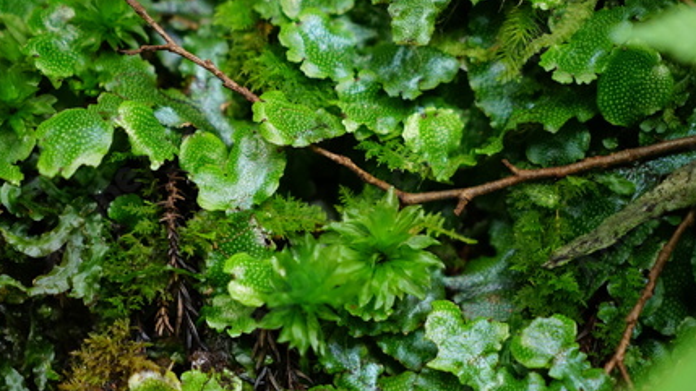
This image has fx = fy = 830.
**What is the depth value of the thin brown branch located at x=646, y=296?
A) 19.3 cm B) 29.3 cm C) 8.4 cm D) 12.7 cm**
D)

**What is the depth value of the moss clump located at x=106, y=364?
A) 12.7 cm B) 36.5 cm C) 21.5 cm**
A)

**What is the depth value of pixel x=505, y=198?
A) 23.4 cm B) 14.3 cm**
B)

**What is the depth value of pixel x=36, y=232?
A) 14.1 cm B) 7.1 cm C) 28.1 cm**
A)

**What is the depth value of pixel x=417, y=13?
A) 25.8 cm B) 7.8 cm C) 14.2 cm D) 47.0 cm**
C)

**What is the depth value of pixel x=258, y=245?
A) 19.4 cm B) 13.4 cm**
B)

